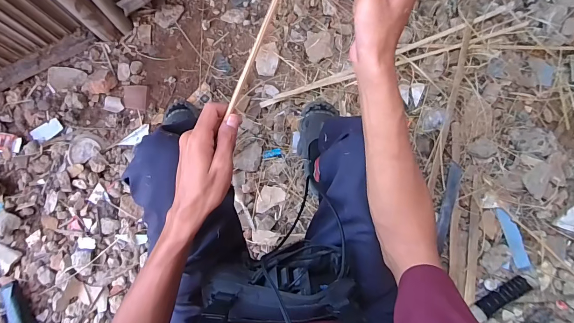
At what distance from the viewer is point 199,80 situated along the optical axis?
43.76 inches

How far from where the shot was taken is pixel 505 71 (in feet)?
3.55

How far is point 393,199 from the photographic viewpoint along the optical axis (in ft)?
1.43

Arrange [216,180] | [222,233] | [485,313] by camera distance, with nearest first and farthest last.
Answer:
1. [216,180]
2. [222,233]
3. [485,313]

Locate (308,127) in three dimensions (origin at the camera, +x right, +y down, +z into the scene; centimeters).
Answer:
(6.5, -10.7, 100.4)

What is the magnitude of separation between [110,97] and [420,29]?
108.7 cm

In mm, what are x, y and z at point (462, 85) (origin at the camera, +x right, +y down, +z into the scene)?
(567, -248, 1066)

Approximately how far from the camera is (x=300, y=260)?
20.47 inches

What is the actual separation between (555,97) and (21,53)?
1827mm

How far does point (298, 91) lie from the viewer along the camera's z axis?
107.1 centimetres

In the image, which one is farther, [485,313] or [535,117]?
[535,117]

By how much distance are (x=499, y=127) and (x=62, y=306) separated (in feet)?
5.01

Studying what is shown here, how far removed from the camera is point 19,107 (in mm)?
1116

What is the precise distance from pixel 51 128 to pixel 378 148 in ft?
3.86

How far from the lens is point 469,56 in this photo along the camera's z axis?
1061mm

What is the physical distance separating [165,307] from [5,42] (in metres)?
1.14

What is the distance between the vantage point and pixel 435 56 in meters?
1.06

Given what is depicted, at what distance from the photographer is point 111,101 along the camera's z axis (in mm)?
1102

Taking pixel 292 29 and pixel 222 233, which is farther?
pixel 292 29

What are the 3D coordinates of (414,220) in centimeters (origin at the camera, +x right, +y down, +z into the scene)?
(16.8, 7.8, 43.6)

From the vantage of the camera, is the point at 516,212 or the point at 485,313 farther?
the point at 516,212

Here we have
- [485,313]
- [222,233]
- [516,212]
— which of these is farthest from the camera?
[516,212]

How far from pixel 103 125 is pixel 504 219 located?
4.421 ft
